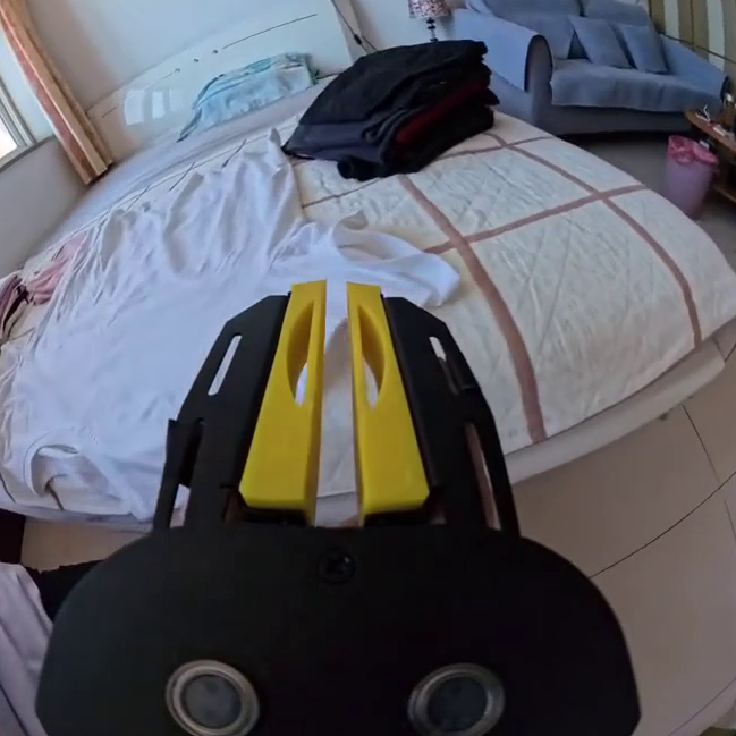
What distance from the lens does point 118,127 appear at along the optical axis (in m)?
1.33

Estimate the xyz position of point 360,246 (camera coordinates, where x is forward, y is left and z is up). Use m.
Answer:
(0.278, 0.006, 0.111)

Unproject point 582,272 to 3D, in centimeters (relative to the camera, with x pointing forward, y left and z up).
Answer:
(23.0, -18.5, 7.5)

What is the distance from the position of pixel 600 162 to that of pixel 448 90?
0.800 feet

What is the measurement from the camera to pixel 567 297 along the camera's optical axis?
0.23 metres

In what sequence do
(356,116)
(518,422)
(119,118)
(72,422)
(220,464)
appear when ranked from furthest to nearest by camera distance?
(119,118) → (356,116) → (72,422) → (518,422) → (220,464)

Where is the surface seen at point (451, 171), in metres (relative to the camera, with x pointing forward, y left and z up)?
(0.366, -0.117, 0.256)

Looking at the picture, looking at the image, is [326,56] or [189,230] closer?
[189,230]

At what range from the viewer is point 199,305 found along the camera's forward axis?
0.32 metres

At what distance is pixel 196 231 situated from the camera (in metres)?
0.44

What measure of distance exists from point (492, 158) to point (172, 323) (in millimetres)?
471

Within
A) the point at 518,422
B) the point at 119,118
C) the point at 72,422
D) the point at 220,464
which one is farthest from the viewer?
the point at 119,118

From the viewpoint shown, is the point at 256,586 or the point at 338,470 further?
the point at 338,470

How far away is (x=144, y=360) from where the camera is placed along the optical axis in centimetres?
29.7

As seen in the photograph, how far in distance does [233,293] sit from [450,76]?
0.44 metres

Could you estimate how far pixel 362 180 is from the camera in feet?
1.36

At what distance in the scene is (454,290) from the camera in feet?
0.81

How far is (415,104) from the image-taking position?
34.5 centimetres

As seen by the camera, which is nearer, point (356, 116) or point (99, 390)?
point (99, 390)

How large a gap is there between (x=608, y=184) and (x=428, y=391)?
1.334ft

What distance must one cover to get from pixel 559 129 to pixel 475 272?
1738 mm

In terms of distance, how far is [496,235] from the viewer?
0.27m
